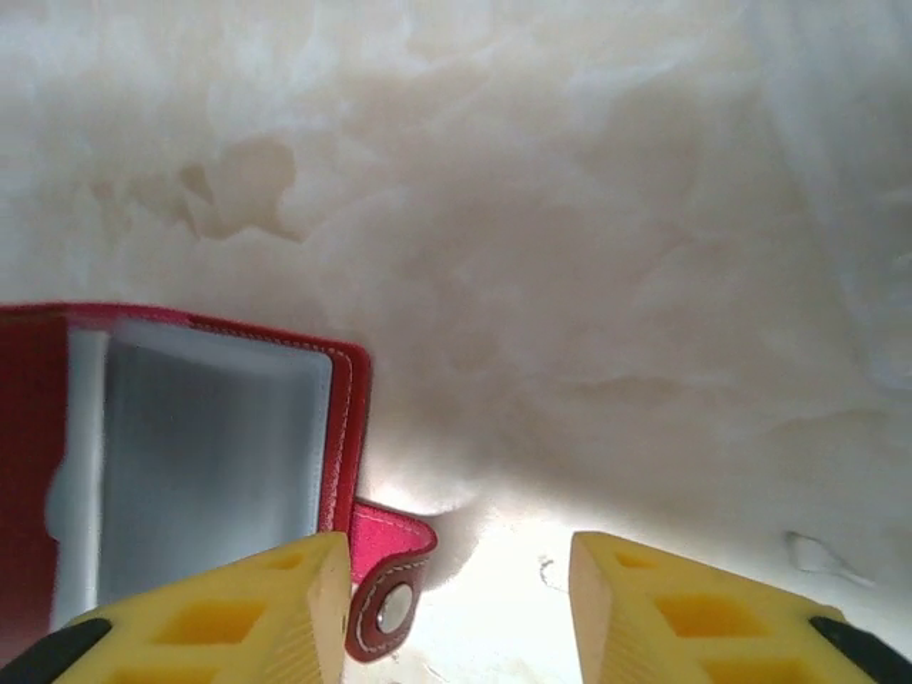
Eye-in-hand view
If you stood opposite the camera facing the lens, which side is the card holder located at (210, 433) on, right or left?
right
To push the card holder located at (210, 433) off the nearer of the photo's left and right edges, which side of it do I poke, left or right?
right
